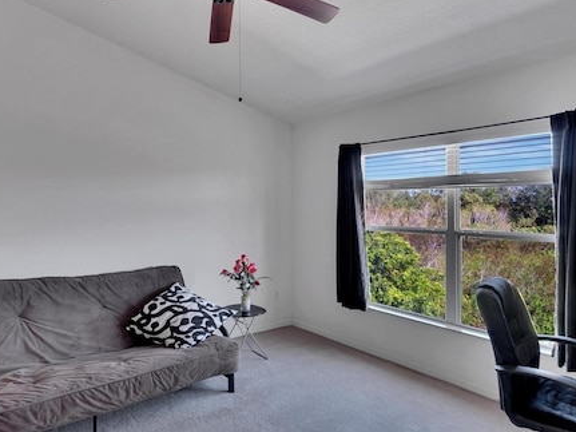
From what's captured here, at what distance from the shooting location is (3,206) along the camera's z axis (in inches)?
109

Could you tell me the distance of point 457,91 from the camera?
3.08 metres

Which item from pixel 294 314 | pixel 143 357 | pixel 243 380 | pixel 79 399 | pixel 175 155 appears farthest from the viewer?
pixel 294 314

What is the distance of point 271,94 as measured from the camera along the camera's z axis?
379 cm

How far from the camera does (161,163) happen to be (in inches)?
140

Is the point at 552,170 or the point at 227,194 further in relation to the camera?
the point at 227,194

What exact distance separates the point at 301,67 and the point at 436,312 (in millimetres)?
2268

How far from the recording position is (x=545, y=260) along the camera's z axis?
2.72 metres

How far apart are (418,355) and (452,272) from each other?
739mm

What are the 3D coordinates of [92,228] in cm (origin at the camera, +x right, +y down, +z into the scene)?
(-163, 10, 317)

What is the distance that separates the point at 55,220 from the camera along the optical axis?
9.79ft

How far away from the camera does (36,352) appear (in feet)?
7.98

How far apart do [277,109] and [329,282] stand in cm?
188

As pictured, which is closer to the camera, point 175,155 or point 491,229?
point 491,229

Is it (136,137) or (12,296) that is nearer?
(12,296)

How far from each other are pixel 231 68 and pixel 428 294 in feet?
8.37

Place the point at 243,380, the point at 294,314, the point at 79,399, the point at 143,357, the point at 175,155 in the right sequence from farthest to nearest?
1. the point at 294,314
2. the point at 175,155
3. the point at 243,380
4. the point at 143,357
5. the point at 79,399

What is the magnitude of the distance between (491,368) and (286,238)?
91.7 inches

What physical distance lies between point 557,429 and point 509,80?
84.3 inches

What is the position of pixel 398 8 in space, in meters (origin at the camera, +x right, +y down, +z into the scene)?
(0.62, -1.18, 2.33)

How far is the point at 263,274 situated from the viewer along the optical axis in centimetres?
428

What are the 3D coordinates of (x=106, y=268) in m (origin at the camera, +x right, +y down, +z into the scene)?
(-1.55, 0.44, 3.23)

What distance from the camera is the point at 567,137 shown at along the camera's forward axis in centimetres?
248
